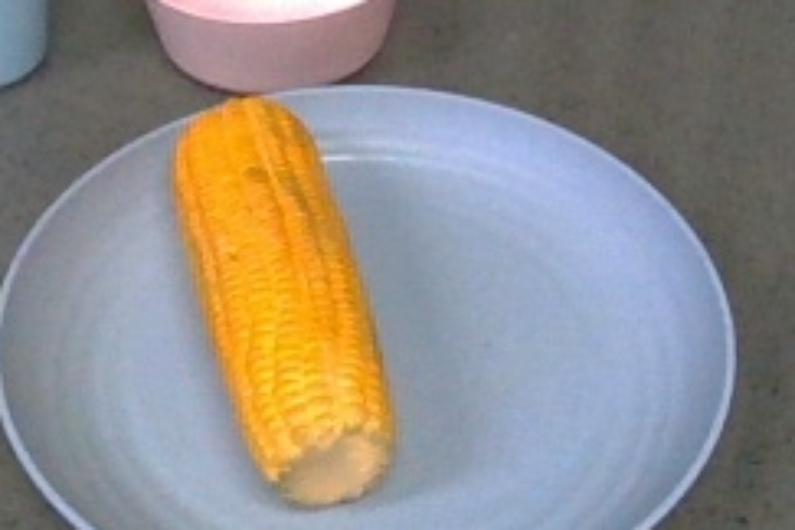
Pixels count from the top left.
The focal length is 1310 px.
How wide should I open the fingers to get around the corn? (Unit: cm) 4.5 cm.
